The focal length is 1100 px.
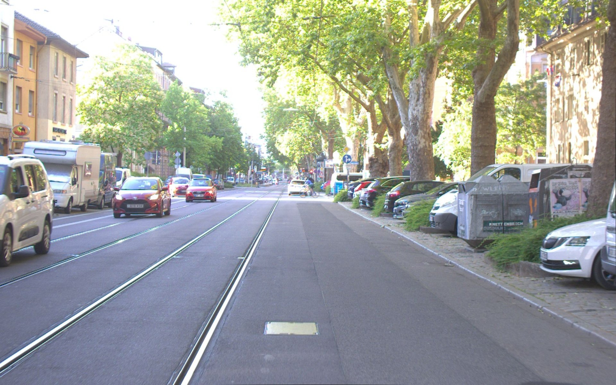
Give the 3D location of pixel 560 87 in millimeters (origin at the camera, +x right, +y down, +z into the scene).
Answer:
(16644, -6580, 71752)

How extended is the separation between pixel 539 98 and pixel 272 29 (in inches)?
1051

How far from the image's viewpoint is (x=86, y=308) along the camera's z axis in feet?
40.3

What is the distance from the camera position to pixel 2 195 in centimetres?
1785

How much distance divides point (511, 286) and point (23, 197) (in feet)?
26.4

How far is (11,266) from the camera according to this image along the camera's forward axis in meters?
17.3

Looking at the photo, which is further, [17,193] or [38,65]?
[38,65]

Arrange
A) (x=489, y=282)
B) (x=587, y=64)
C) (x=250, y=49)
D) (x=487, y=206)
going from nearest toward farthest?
(x=489, y=282) → (x=487, y=206) → (x=250, y=49) → (x=587, y=64)

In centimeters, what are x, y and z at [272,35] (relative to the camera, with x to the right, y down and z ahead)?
(-175, -807, 5814)

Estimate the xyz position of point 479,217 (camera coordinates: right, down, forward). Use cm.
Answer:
(369, 61, 2333)

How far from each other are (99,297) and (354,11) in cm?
4571

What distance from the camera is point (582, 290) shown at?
1533cm

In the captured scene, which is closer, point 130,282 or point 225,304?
point 225,304

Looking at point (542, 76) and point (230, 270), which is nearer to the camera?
point (230, 270)

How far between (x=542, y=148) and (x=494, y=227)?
5436 cm

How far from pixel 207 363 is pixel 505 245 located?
11.7m

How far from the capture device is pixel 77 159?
44.8 meters

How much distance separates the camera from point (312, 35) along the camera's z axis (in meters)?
57.9

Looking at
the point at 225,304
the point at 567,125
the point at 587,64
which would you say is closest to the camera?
the point at 225,304

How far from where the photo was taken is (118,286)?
47.8 ft

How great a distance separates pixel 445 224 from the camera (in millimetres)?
28750

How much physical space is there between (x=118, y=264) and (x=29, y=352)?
28.7 ft

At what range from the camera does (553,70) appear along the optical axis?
7664 centimetres
